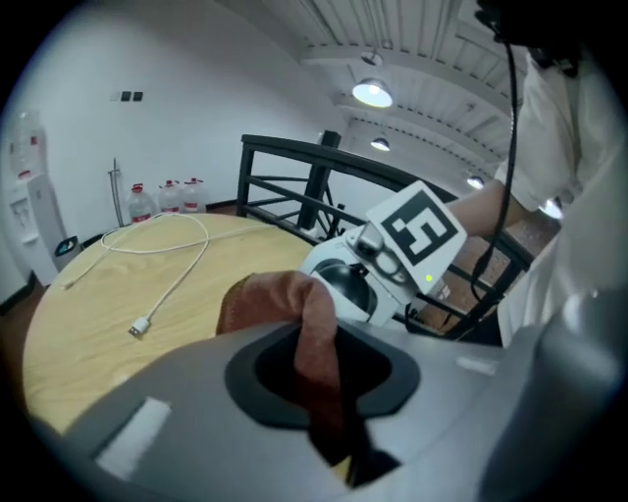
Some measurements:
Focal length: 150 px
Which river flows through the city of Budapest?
The Danube flows through Budapest.
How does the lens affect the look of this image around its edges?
The wide fisheye-style view bends straight lines and fades to black at the corners.
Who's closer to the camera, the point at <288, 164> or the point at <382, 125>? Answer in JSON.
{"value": "point at <288, 164>"}
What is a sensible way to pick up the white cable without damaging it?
Grip it gently and lift it slowly, without yanking on the connector or bending the cord sharply.
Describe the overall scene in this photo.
A gripper holds a piece of reddish-brown cloth beside a round wooden table with a white cable lying on it. Behind the table are a water dispenser, large clear bottles with red caps and a black metal railing. Someone in a white top is on the right, holding a white device with a black-and-white marker, and lamps hang from the ceiling.
